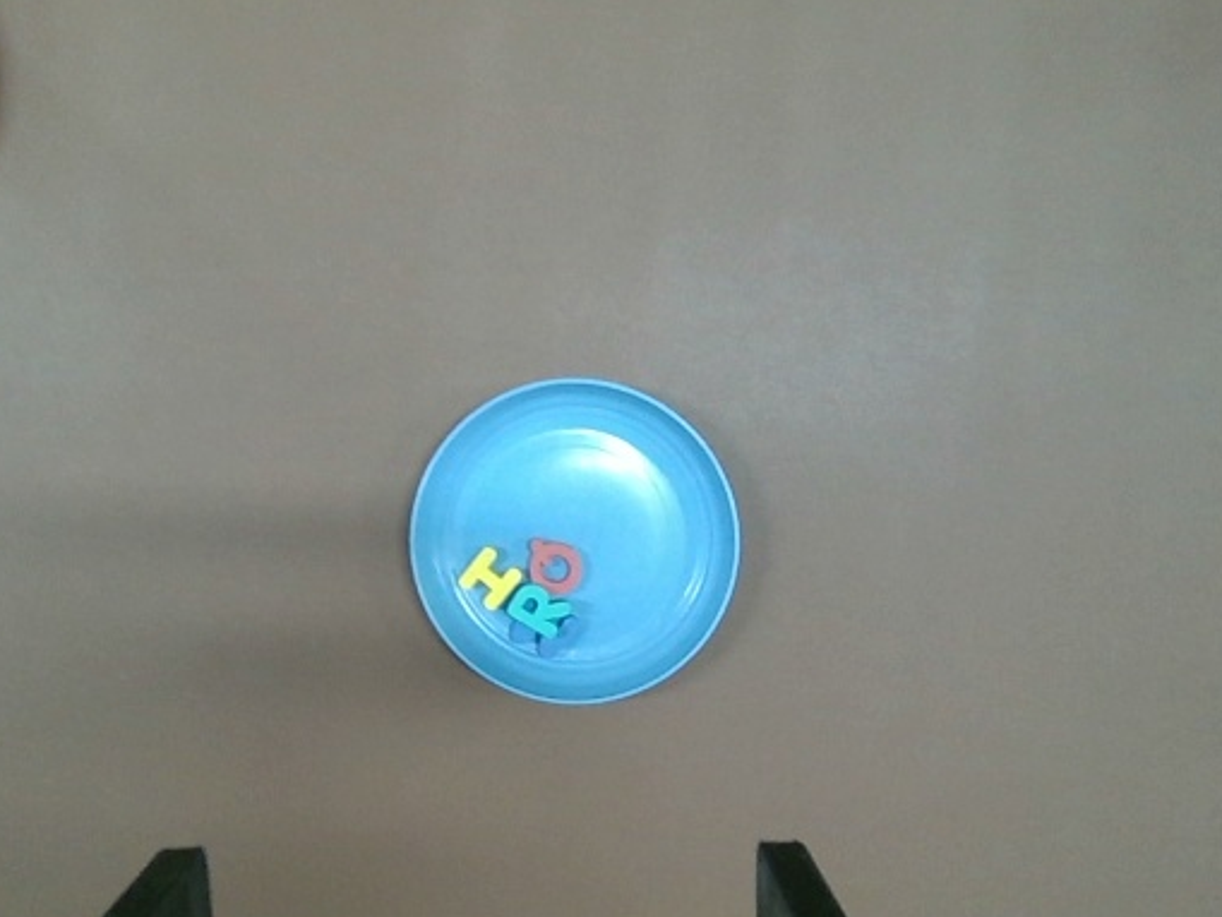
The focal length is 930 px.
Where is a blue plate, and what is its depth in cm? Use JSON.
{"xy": [577, 522], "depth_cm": 57.5}
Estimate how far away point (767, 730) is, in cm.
58.6
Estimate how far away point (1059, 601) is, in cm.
56.6
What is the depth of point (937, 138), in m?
0.54
